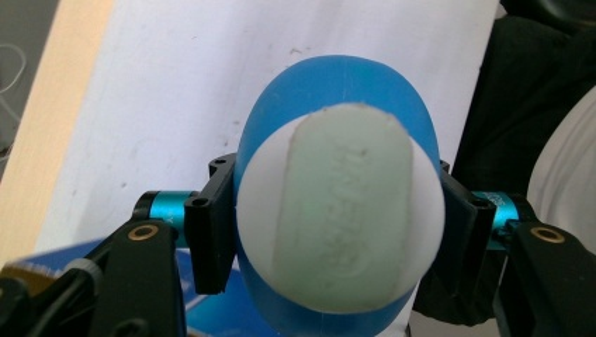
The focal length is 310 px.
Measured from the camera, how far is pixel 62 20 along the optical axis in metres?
0.44

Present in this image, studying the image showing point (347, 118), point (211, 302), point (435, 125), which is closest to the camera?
point (347, 118)

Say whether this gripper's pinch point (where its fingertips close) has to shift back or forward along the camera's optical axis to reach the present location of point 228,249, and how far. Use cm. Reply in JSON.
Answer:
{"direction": "back", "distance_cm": 2.4}

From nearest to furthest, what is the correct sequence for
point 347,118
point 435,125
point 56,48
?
point 347,118 → point 435,125 → point 56,48

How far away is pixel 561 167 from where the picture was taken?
35.8 cm

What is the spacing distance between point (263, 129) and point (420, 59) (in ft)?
1.29

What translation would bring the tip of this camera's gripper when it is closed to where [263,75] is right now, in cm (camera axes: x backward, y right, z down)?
(-29.7, -5.6, -13.3)

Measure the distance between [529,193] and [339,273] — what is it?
0.42m

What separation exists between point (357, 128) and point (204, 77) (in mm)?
393

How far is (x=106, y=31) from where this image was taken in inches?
16.51

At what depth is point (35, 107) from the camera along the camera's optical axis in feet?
1.42

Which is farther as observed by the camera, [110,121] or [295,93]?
[110,121]

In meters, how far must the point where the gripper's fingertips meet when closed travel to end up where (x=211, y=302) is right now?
0.24

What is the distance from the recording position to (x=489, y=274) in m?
0.39

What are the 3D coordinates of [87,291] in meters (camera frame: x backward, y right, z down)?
(-0.063, -0.044, 0.026)

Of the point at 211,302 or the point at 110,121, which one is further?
the point at 110,121

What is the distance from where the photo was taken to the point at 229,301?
308mm

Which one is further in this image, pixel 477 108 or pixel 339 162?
pixel 477 108

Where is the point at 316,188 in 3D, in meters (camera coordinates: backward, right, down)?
(-0.064, 0.004, 0.004)

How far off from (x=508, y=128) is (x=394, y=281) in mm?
425

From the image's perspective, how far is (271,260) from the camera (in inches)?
2.70

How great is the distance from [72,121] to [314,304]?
1.614 ft

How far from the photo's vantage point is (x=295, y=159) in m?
0.06

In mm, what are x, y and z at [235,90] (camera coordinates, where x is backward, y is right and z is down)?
(-410, -84, -105)

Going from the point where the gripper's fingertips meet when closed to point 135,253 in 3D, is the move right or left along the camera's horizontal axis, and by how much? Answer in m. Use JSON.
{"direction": "left", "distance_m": 0.044}

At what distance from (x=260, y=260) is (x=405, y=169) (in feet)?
0.12

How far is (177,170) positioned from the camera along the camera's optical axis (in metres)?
0.41
